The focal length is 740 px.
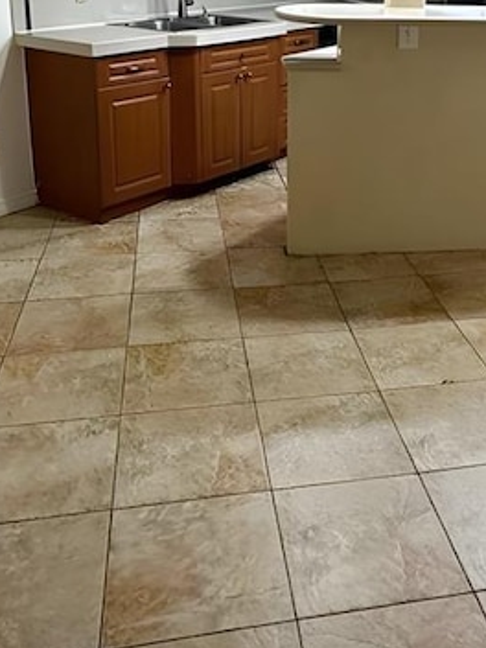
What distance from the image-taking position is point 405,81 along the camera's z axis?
3099mm

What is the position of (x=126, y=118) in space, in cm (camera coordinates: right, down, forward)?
(-59, -104, 371)

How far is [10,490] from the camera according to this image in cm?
224

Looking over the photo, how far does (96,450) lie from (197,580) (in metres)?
0.58

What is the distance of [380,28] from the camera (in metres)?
2.98

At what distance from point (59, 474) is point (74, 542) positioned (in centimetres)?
26

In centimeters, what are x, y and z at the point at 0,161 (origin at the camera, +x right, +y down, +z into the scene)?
(-124, -87, 396)

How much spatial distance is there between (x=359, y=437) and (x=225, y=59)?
2.46 m

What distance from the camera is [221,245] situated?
11.8ft

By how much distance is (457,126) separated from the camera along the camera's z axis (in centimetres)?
320

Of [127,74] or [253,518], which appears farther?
[127,74]

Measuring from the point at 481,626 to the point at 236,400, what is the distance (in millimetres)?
1016

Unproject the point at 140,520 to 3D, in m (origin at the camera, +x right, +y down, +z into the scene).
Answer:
(-0.24, 0.47, 2.12)

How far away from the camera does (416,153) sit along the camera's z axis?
3.26 meters

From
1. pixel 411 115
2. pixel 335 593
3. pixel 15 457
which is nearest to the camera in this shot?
pixel 335 593

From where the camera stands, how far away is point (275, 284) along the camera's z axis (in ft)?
10.6

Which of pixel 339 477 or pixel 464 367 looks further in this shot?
pixel 464 367

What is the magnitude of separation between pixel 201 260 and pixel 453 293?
114 cm

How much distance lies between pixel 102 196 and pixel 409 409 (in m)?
2.06

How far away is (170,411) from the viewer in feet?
8.19

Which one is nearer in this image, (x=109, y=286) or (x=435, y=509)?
(x=435, y=509)

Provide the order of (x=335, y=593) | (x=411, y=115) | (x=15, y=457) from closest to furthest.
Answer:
(x=335, y=593) < (x=15, y=457) < (x=411, y=115)

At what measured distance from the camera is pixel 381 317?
2959 mm
